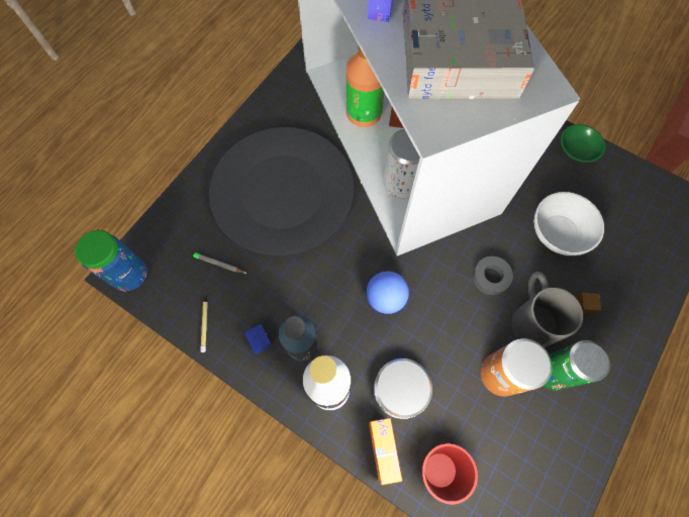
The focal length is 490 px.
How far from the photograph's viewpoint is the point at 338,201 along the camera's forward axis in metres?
0.855

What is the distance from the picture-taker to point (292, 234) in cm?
83.7

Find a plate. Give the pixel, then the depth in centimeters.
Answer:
(281,191), 87.1 centimeters

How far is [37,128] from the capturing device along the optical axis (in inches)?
76.57

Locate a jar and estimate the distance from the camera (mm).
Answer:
(110, 260), 708 mm

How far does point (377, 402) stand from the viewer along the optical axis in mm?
745

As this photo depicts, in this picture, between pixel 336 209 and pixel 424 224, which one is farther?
pixel 336 209

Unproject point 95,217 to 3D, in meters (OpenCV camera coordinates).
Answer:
(-0.917, -0.151, 1.811)

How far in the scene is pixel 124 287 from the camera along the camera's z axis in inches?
31.06

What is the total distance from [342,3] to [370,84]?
0.630 feet

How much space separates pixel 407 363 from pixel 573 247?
352mm

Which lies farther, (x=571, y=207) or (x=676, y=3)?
(x=676, y=3)

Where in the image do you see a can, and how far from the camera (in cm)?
[400,165], 76.0 cm

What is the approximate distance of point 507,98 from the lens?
1.862ft

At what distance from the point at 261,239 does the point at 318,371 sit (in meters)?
0.348

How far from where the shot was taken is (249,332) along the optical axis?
0.768 metres

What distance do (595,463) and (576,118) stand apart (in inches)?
63.20

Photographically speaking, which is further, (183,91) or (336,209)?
(183,91)

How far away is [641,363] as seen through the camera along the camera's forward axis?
0.770 metres

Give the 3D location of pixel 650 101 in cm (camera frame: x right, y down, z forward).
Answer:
(124.5, -64.0, 198.0)
